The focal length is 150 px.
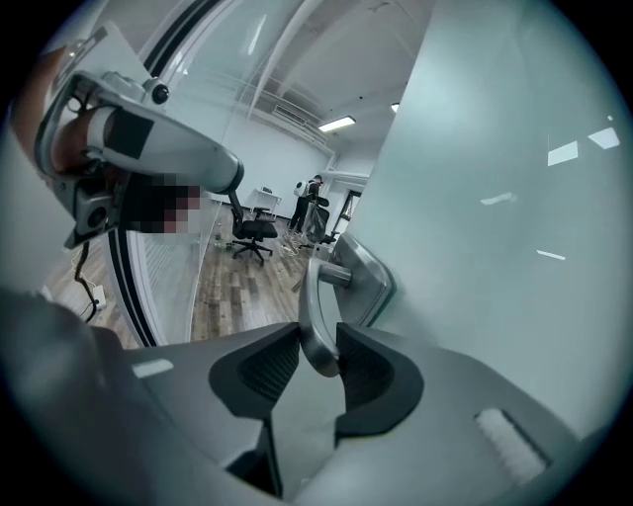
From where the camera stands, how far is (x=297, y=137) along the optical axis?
11.334 ft

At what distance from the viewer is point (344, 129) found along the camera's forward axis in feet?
10.43

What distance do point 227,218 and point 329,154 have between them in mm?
3277

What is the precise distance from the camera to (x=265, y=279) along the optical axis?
5.934ft

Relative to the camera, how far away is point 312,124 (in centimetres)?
314.0

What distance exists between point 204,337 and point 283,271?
1.32 m

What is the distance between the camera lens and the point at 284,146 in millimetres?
3419

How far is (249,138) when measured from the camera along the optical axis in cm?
297.2

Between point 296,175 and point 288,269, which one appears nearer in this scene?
point 288,269

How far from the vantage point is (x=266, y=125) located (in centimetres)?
298.5

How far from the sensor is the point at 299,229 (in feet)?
11.29

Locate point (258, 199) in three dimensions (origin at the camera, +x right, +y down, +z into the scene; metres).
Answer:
(-1.471, -1.242, 3.403)

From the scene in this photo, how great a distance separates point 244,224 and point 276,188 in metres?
2.31

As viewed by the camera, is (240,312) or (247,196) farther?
(247,196)

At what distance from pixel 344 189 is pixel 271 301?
352.1 cm

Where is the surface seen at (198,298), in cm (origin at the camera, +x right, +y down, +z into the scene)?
(-113.8, 46.5, 114.9)
